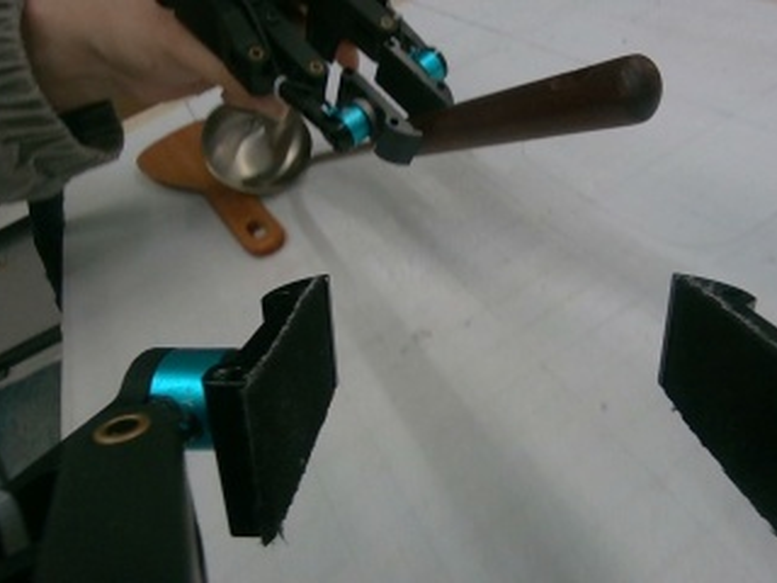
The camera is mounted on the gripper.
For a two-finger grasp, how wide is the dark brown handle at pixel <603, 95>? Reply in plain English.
It's about 16 mm across.

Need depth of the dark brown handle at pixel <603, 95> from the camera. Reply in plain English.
Somewhere near 147 mm.

